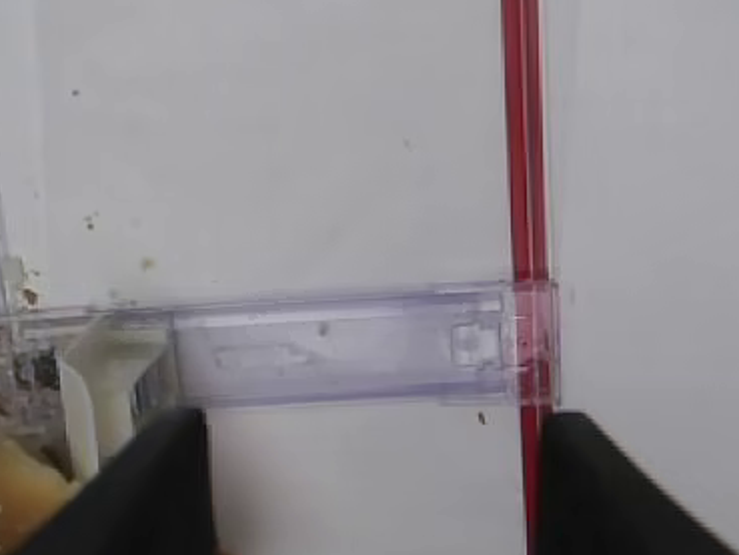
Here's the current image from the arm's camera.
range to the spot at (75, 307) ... 30 cm
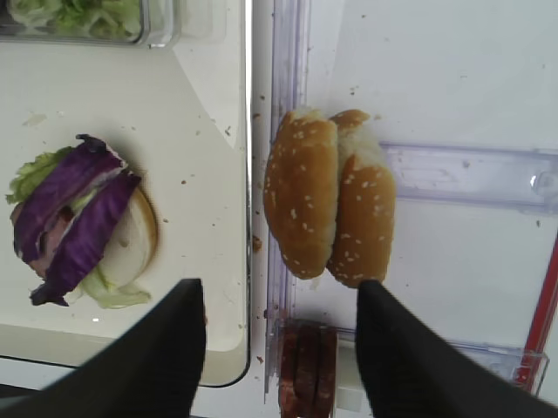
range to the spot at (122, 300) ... 29 cm
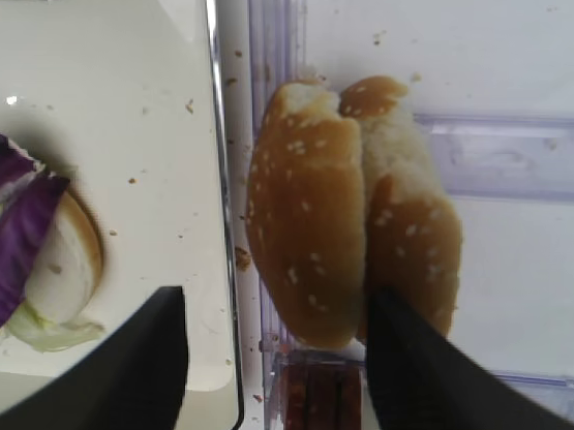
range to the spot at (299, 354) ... 26 cm
